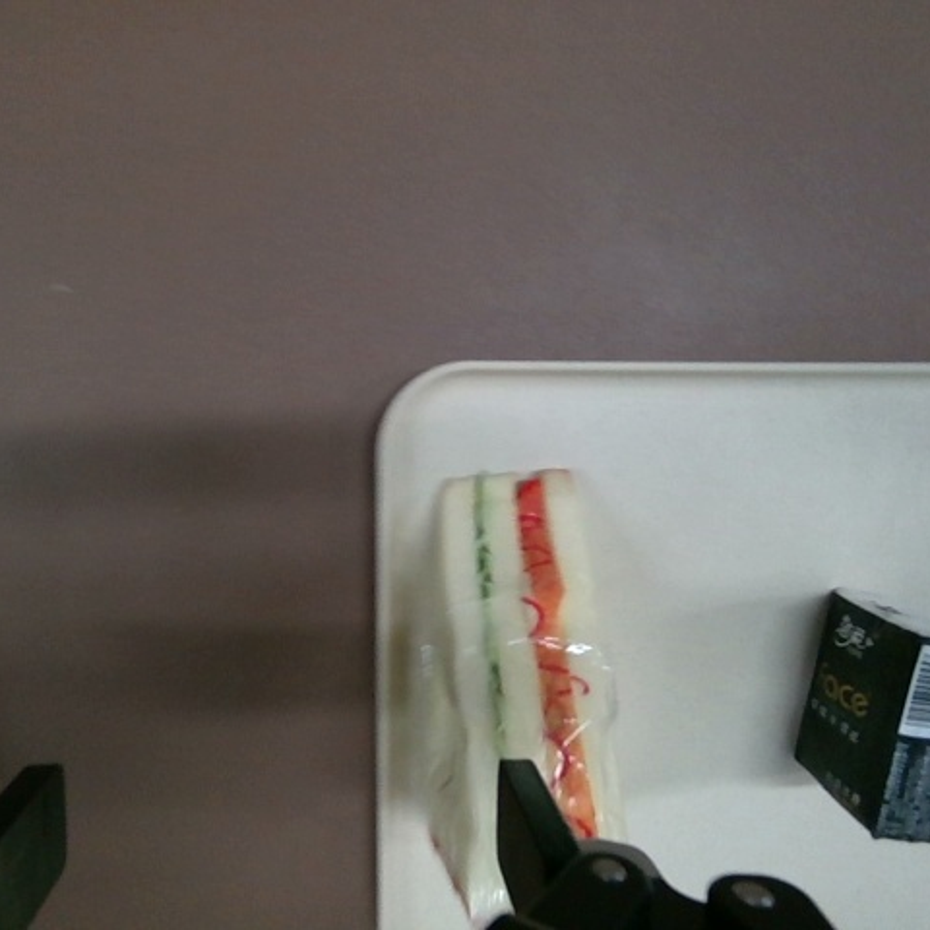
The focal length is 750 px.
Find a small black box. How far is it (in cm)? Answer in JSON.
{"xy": [894, 712], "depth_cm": 25.2}
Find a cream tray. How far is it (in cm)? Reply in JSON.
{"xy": [735, 485], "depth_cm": 29.5}
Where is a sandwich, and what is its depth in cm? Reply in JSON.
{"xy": [518, 659], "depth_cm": 24.9}
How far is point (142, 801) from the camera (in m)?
0.32
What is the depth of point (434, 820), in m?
0.26
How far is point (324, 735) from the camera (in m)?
0.31
